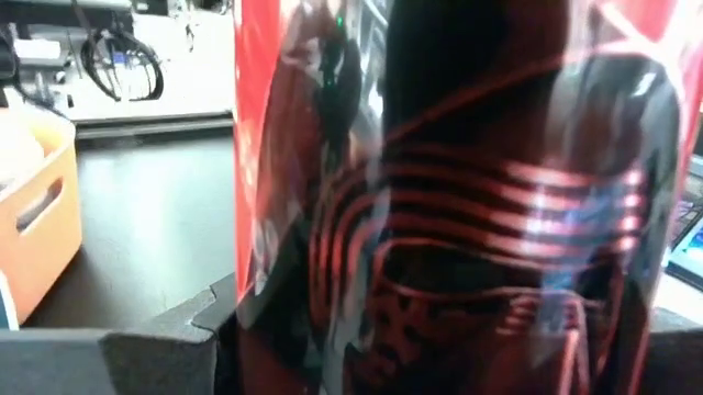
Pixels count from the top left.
| farther target (point 45,311, point 198,233) | point 198,233 |
| point-to-point distance point 86,232–point 45,311 | 107mm |
| point 86,232 depth (from camera) | 376mm |
| range to point 149,178 | 483mm |
| lens-to-point 129,157 distance | 517mm |
| closest to lens, point 163,305 or point 147,171 | point 163,305 |
| range point 163,305 to point 129,157 | 300mm |
